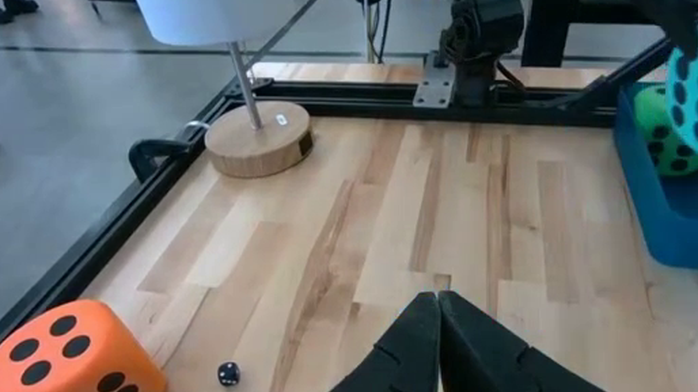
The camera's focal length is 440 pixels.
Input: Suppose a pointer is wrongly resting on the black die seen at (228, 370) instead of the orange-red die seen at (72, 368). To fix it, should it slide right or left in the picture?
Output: Left.
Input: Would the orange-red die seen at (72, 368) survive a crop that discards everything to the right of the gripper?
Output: Yes.
